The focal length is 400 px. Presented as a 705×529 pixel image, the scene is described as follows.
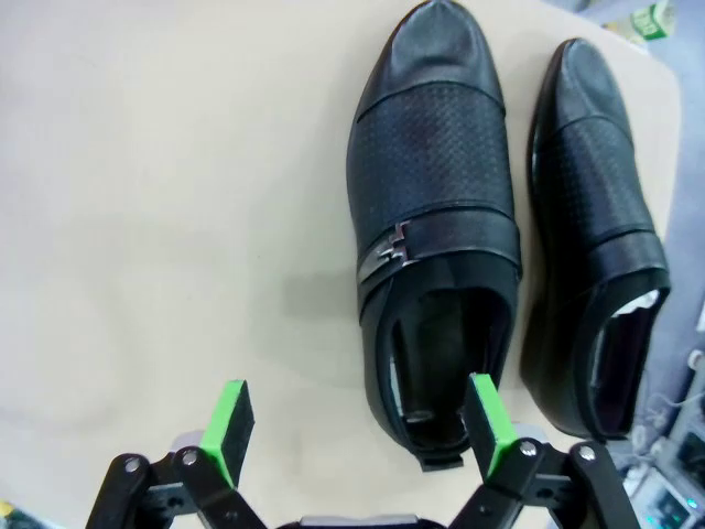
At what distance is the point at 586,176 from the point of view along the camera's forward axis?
8.23 inches

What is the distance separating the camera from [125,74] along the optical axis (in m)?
0.22

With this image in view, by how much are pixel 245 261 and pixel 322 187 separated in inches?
2.78

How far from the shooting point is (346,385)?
0.28 m

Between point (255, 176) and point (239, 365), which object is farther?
point (239, 365)

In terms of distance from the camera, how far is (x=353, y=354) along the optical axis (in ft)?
0.92

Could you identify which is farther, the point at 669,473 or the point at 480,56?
the point at 669,473

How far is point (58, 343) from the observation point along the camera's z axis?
0.26m

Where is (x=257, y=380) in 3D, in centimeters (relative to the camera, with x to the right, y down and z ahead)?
(-7.0, 7.9, 28.0)

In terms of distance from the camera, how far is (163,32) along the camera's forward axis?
0.21m

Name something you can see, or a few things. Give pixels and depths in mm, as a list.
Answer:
- buckled shoe [435,189]: 189 mm
- table [165,165]: 238 mm

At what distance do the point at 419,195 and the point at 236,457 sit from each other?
0.467ft

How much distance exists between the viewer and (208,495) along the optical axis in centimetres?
7.9

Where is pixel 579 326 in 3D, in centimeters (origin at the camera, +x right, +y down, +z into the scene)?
(13.1, 3.1, 20.3)

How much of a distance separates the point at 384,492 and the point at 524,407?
0.14 meters

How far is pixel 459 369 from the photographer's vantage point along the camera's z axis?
20.6cm

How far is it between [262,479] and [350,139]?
0.917ft

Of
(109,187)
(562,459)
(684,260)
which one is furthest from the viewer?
(684,260)
